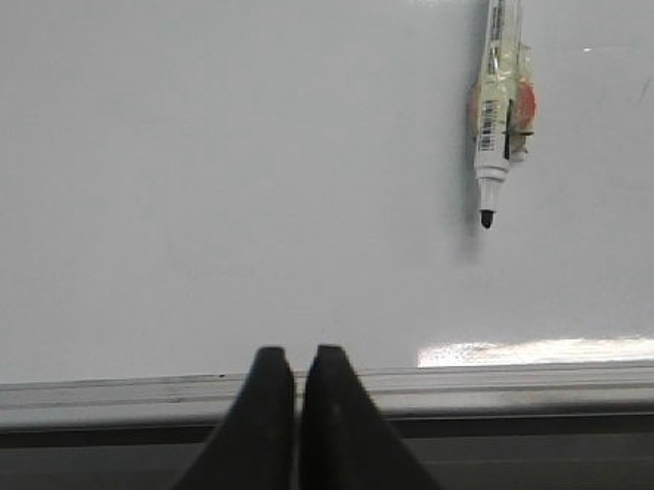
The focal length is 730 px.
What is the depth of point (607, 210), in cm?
33.0
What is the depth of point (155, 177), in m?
0.353
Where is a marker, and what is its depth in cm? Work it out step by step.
Position in the image: (502, 30)
Edge pixels: (480, 83), (516, 85)
Apparent size = sqrt((516 - 480)^2 + (85 - 83)^2) = 36 px
Actual size: about 1.6 cm
Depth = focal length * actual size / apparent size = 730 * 1.6 / 36 = 32.4 cm
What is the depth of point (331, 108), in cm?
35.6
